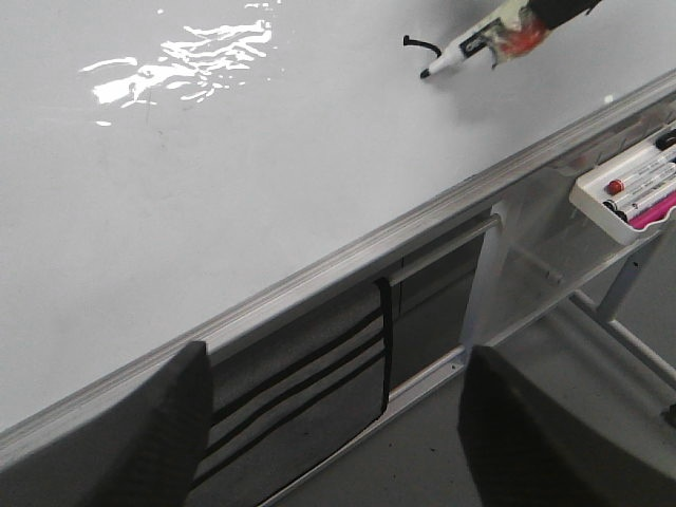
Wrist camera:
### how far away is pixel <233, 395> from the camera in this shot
422 mm

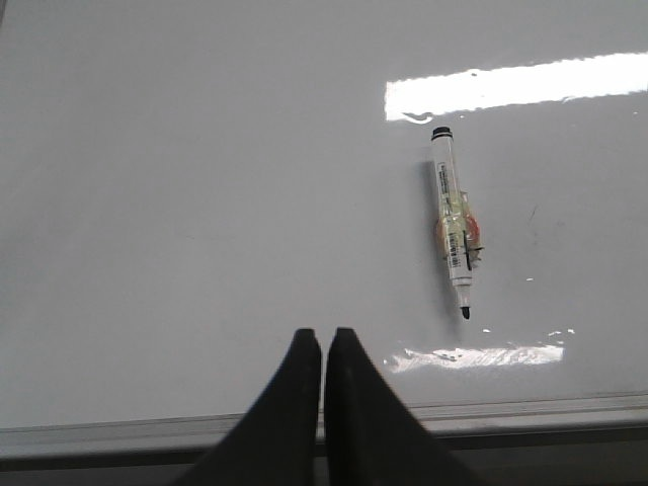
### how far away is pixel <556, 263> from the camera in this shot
353 mm

